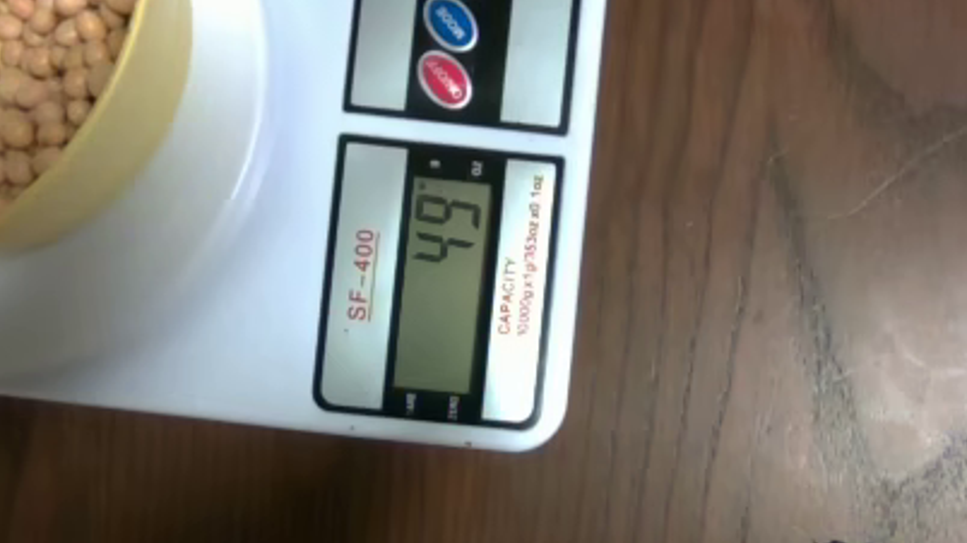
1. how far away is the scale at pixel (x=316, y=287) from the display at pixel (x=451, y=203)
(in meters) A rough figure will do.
0.04m
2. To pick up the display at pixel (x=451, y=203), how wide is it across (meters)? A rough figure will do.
0.02m
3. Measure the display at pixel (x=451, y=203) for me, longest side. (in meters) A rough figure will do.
0.05m
